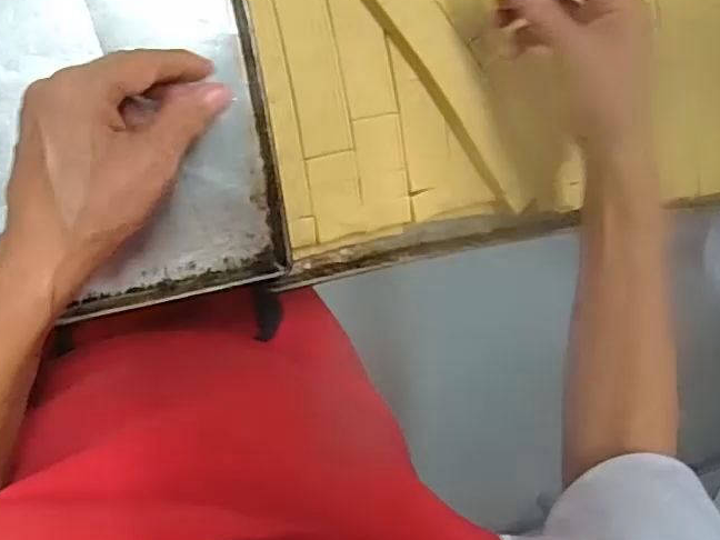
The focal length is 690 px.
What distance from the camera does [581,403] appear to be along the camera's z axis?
457 millimetres

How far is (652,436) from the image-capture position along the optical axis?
0.418m

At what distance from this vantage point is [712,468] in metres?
2.003

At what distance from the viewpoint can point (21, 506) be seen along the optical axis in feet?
0.860

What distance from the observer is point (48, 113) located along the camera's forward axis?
0.278 m

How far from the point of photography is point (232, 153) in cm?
40.7

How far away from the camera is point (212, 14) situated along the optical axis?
1.269 ft

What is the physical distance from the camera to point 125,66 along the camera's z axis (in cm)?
29.7

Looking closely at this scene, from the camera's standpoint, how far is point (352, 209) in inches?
19.54
